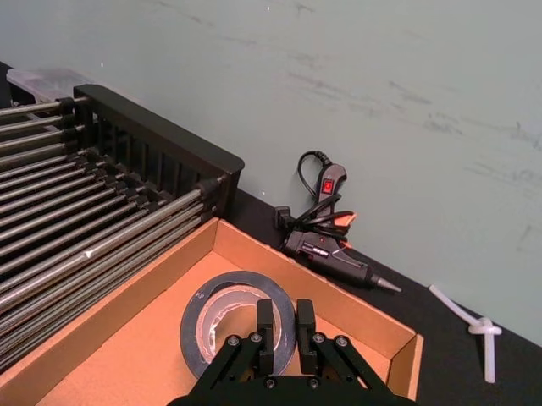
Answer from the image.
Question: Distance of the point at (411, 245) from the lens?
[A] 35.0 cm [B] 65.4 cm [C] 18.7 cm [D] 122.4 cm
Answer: A

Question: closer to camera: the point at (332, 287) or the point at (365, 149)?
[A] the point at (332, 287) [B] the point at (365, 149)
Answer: A

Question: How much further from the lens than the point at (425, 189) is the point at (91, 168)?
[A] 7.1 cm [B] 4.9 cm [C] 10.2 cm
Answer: B

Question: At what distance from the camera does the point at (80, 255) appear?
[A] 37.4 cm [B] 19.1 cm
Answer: B

